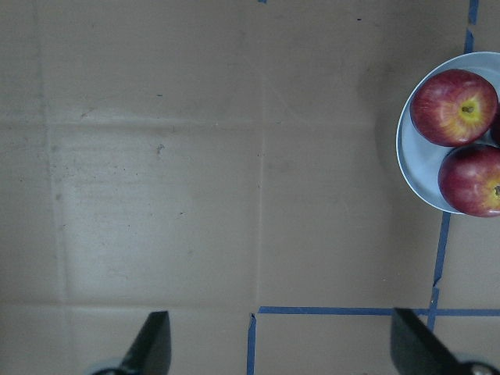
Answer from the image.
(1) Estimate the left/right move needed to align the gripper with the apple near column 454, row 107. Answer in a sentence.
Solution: Relative to the jaws, the side-to-side position of the apple near column 454, row 107 is 18.4 cm right.
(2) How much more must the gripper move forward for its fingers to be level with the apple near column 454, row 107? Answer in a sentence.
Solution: The forward distance from the fingertips along the tool axis to the apple near column 454, row 107 is 20.8 cm.
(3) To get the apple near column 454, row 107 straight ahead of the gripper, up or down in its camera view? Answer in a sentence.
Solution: To aim directly at the apple near column 454, row 107, the end effector must shift, in its own camera frame, up.
